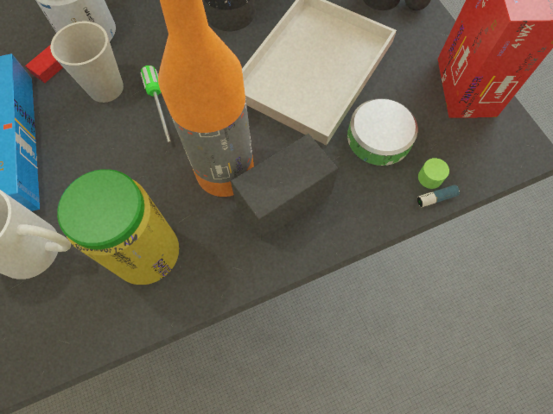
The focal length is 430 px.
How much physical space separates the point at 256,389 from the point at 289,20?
83.9 centimetres

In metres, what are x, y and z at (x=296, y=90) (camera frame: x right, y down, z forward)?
(0.028, -0.163, 0.604)

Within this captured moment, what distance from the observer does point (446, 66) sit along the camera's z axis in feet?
1.95

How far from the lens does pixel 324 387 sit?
3.472 feet

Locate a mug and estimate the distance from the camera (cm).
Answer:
[23, 247], 45.8 cm

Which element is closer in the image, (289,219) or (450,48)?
(289,219)

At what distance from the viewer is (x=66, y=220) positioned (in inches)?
14.82

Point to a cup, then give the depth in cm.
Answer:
(84, 48), 57.4 cm

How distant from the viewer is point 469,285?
115.2 cm

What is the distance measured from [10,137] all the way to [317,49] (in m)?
0.42

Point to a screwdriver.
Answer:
(154, 90)

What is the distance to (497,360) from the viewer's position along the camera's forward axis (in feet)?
3.54

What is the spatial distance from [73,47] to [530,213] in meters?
1.21

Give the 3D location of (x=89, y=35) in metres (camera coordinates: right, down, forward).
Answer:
(-0.242, -0.222, 0.560)

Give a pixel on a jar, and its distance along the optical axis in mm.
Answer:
(117,226), 374 mm

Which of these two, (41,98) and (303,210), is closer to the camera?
(303,210)

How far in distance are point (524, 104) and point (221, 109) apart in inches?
51.66

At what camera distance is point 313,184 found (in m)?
0.47

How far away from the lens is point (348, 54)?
62.8 cm

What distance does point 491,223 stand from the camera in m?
1.22

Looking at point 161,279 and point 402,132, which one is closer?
point 161,279
